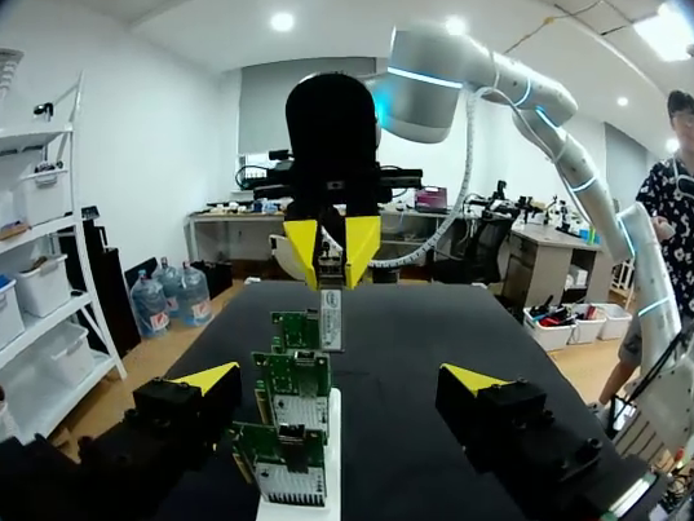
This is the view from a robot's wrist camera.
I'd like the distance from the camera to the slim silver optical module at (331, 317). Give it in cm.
~14.7 cm.
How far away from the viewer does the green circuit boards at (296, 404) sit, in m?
~0.220 m.
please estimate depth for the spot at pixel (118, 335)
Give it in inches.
~50.4 in.
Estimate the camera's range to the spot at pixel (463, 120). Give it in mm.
~2652 mm.
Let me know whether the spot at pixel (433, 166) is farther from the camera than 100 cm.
Yes.
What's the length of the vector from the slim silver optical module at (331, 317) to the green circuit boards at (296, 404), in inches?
~5.1 in.
